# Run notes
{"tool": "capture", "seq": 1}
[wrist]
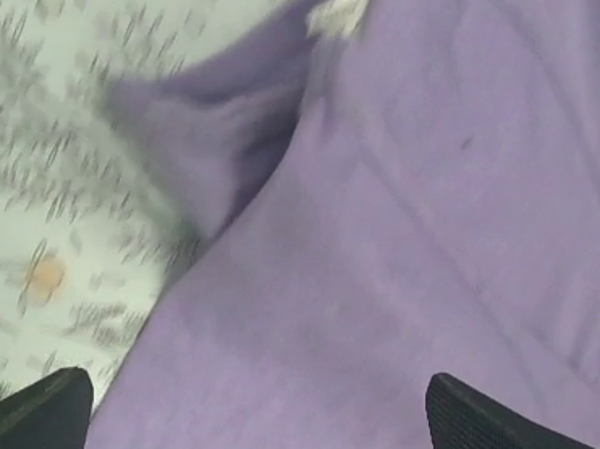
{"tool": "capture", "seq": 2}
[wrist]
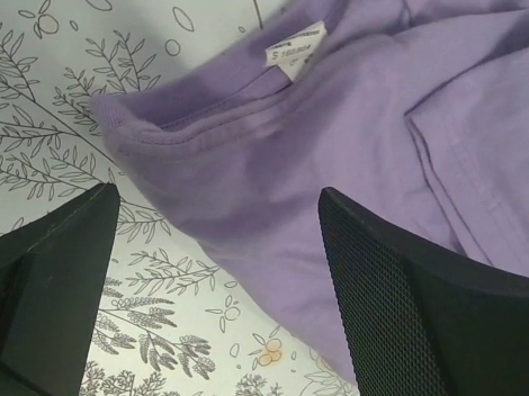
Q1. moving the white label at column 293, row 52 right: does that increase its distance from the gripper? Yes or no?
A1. Yes

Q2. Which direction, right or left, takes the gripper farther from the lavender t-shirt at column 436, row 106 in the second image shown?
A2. Left

